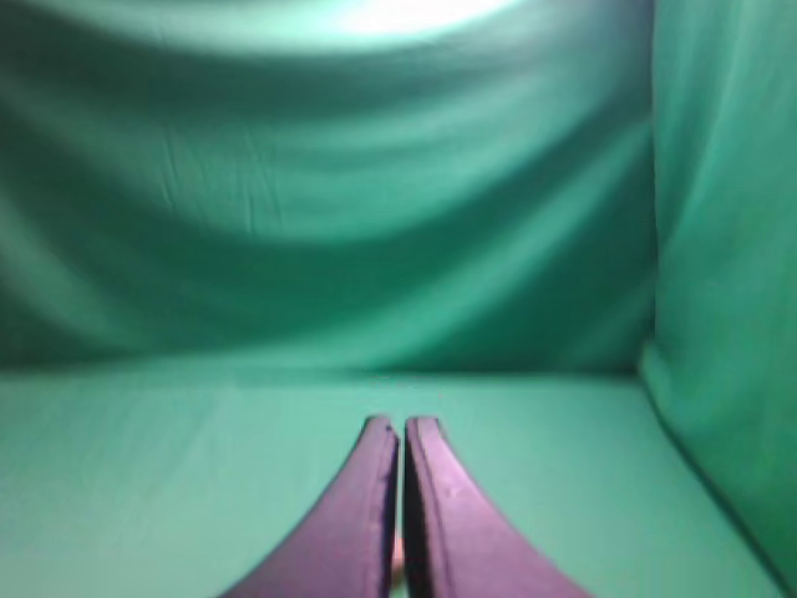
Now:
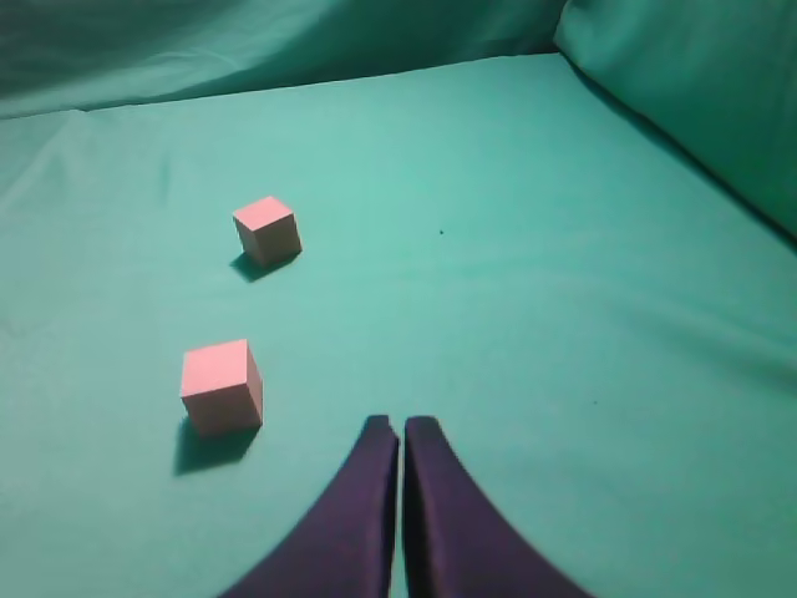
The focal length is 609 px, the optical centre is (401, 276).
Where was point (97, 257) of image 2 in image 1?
[248, 555]
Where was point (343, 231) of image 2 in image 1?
hidden
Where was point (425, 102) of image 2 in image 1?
[523, 419]
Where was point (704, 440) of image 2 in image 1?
out of view
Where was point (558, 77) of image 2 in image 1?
[641, 412]
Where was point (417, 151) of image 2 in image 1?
[515, 480]
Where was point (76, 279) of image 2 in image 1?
[231, 579]
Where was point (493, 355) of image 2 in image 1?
out of view
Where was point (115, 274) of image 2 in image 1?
hidden
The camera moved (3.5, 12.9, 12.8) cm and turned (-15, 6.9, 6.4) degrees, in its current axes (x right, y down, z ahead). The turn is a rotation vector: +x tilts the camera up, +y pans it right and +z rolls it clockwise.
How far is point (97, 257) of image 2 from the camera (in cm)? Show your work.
Same point in image 1: (248, 555)
Lens distortion: small
With the camera's turn undone = (248, 555) rotated by (15, -6.9, -6.4) degrees = (206, 403)
Disparity in y = 403 - 257 = 146 px
Pixels from centre = 403 - 276 = 127 px
Depth = (focal length * move down - pixels from centre * move ahead) / disparity = (609 * 12.9 - 127 * 12.8) / 146 = (7856.1 - 1625.6) / 146 = 6230.5 / 146 = 42.7 cm
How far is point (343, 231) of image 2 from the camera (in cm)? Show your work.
Same point in image 1: hidden, so can't triangulate
Estimated depth ≈ 42.2 cm
